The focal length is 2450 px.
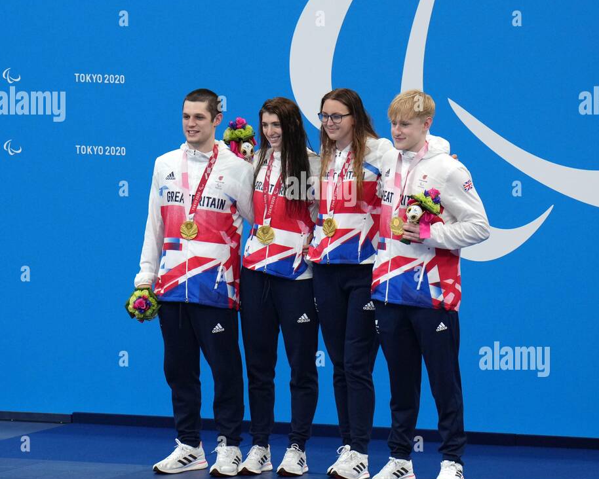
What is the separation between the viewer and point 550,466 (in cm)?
1184

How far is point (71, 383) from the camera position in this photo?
1464 centimetres

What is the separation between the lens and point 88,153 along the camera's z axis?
1446 centimetres

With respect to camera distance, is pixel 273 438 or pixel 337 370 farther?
pixel 273 438

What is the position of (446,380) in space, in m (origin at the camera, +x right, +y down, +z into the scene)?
(0.62, 0.59, 10.34)

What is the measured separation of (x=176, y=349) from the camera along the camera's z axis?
11.2 meters

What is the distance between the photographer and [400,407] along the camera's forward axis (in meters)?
10.5

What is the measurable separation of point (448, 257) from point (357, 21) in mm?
3363

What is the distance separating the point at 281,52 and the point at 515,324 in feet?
6.88

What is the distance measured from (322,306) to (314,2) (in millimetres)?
3275

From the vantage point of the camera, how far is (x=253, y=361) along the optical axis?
11062 mm

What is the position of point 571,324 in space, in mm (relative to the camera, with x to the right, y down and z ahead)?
(1421, 448, 12836)

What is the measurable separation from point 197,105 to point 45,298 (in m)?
3.87

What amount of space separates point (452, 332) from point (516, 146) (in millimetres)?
2784

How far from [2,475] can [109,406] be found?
3.04 meters

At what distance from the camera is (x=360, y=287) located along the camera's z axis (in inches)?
420

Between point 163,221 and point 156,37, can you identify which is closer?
point 163,221

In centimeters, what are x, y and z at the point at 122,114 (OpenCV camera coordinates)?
(-103, -73, 1432)

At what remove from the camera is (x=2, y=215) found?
48.4ft

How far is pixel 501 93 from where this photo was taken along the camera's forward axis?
42.7ft

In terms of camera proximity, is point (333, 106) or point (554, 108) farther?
point (554, 108)
